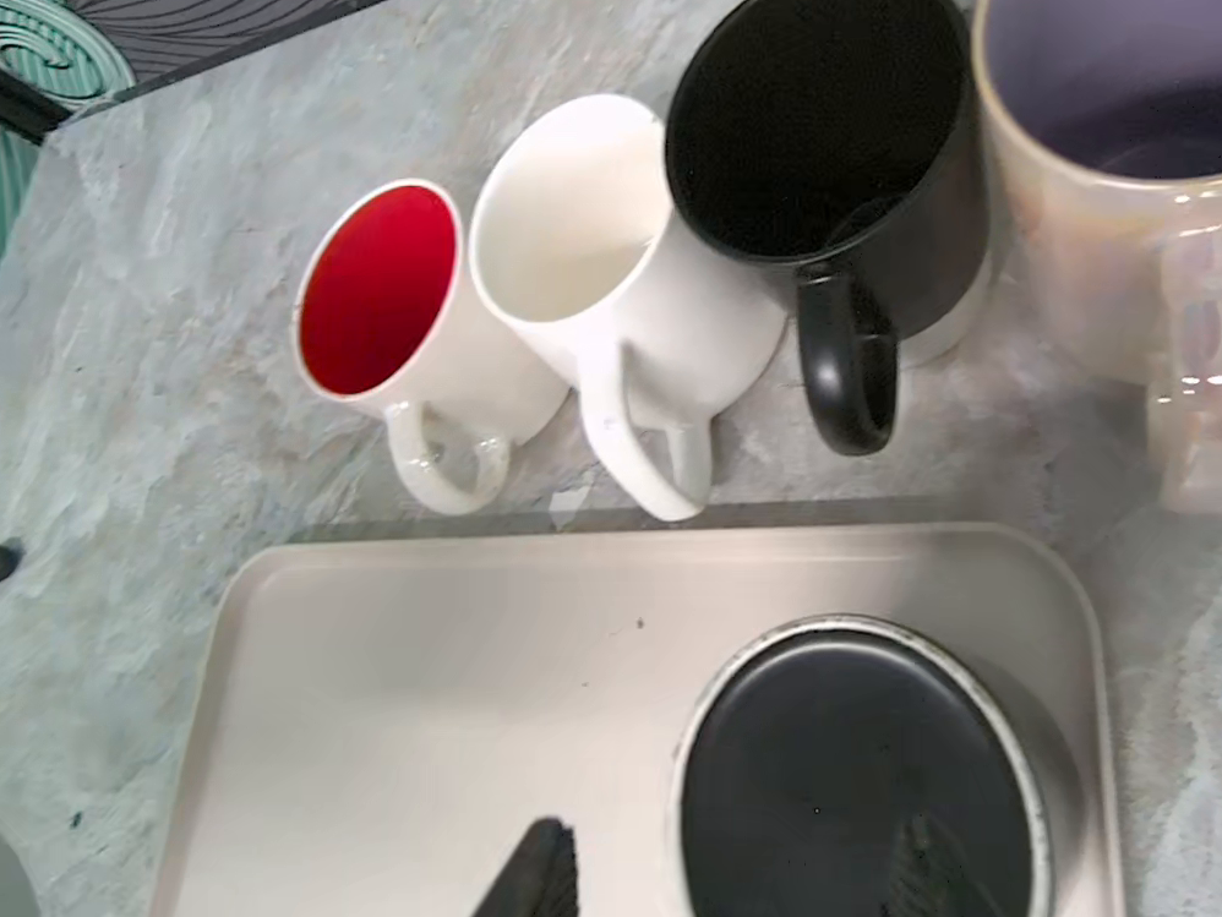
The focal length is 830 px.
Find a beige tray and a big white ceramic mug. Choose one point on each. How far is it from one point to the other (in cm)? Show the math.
Beige tray: pixel (445, 691), depth ≈ 33.3 cm
Big white ceramic mug: pixel (640, 314), depth ≈ 25.8 cm
Gap across the image ≈ 16.1 cm
Depth gap = 33.3 − 25.8 = 7.5 cm
Distance = √(gap across the image² + depth gap²) = √(16.1² + 7.5²) = 17.8 cm
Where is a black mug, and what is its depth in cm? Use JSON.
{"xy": [820, 135], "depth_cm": 28.3}
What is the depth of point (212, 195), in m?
0.534
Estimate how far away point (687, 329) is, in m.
0.272
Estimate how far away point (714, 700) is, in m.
0.184
